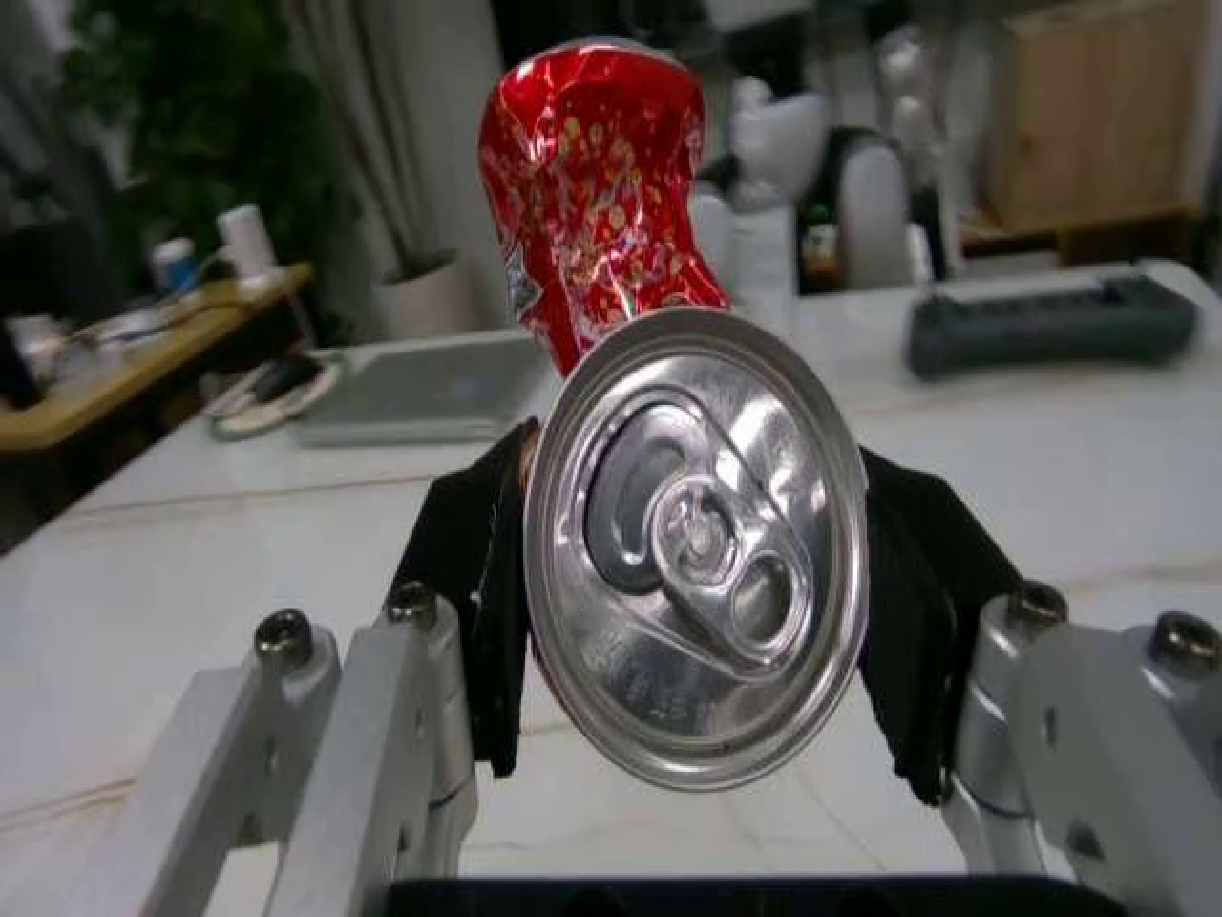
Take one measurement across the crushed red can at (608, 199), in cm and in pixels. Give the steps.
True size ≈ 4.5 cm
Endpoints: (496, 225), (690, 182)
Size in pixels = √((690 - 496)² + (225 - 182)²) = 199 px
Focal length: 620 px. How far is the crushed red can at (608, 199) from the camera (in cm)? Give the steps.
Depth = focal length × true size / size in pixels = 620 × 4.5 / 199 = 14.0 cm
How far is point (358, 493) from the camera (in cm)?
53.6
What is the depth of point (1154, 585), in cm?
29.3
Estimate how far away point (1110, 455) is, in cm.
35.8
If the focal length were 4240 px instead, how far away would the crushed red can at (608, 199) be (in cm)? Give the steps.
Depth = focal length × true size / size in pixels = 4240 × 4.5 / 199 = 95.9 cm
